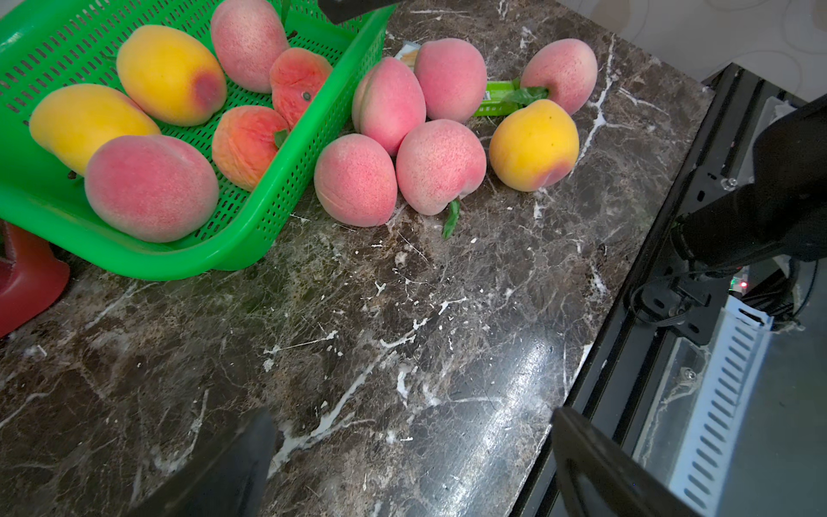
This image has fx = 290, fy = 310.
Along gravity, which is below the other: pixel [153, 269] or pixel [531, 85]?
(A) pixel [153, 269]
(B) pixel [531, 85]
(B)
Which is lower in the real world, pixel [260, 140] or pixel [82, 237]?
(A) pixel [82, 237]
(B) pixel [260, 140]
(B)
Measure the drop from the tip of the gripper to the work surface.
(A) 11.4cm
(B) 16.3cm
(B)
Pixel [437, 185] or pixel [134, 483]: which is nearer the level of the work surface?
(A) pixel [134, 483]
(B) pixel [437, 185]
(A)
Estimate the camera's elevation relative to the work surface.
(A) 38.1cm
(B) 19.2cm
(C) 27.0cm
(C)
